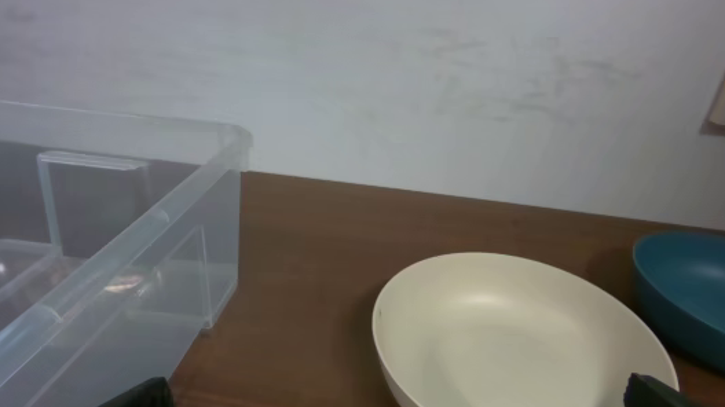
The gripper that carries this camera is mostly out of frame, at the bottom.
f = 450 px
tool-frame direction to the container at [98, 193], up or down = down
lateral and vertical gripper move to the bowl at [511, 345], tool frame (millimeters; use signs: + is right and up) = 97, -158
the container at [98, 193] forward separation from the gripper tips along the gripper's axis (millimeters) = 289
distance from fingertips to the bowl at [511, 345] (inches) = 11
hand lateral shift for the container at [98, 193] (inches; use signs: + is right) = -10
